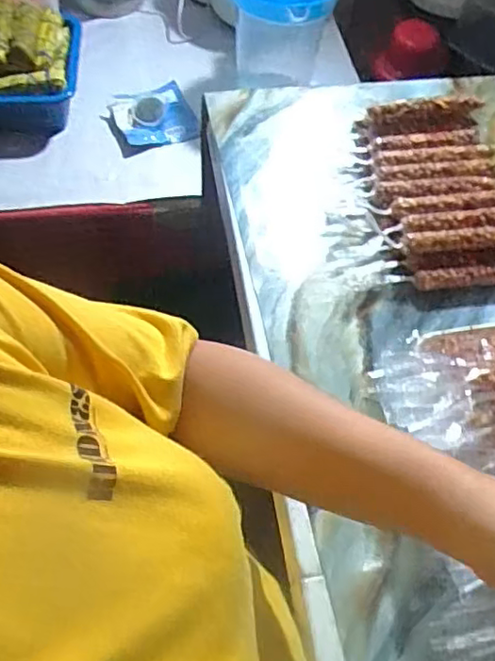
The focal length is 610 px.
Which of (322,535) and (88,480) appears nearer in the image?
(88,480)

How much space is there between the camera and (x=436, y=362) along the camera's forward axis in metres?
0.528

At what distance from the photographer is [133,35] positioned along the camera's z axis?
111.6 cm

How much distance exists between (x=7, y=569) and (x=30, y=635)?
0.024 metres

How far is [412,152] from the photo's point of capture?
27.68 inches

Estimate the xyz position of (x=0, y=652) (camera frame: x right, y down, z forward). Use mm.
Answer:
(-82, 107, 203)

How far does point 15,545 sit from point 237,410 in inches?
6.89

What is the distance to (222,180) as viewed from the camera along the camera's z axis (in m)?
0.699

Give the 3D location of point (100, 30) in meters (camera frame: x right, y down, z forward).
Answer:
(-0.273, -0.558, 1.102)

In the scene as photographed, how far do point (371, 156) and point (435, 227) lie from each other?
120mm

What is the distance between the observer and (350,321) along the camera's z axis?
63.1cm

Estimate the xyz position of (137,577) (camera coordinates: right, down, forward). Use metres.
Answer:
(-0.047, 0.104, 0.257)

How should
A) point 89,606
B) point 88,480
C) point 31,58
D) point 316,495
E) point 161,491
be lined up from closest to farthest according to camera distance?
point 89,606 → point 88,480 → point 161,491 → point 316,495 → point 31,58

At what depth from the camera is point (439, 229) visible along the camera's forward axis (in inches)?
25.64

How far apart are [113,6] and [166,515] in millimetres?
1123

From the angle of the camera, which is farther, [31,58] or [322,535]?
[31,58]

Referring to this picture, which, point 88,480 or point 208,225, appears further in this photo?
point 208,225

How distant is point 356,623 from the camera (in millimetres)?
485

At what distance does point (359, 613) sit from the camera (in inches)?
19.26

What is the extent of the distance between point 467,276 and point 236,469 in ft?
1.291

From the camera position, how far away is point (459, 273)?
2.140 ft

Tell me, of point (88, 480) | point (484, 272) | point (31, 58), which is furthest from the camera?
point (31, 58)

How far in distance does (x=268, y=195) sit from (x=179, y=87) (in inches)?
18.83
